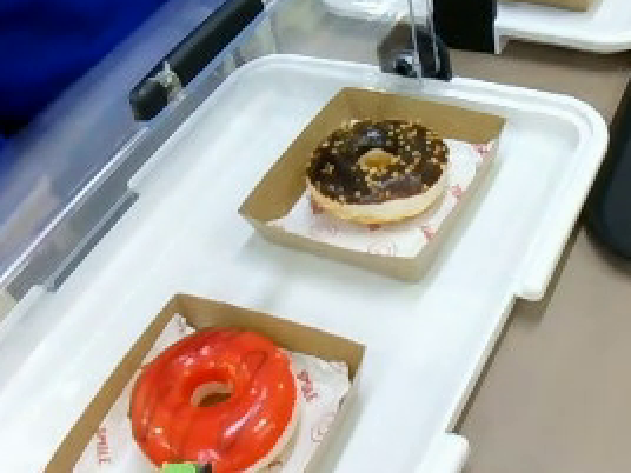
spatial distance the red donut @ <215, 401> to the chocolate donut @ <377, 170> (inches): 7.7
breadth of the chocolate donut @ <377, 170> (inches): 3.6
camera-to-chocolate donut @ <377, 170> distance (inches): 22.0
